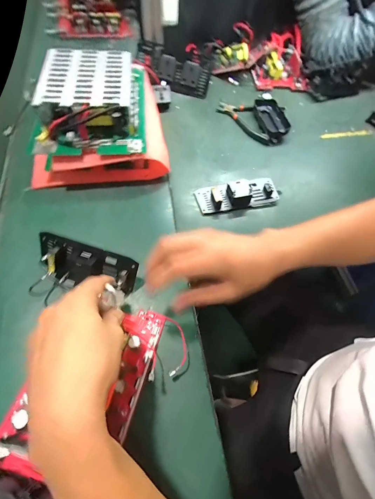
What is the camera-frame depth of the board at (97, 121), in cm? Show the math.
Edge pixels: (81, 50), (81, 168)
Actual size across the line of sight ~ 20.4 cm
Apparent size = 168 - 50 = 118 px
Focal length ~ 250 px
Depth = focal length * actual size / apparent size = 250 * 20.4 / 118 = 43.2 cm
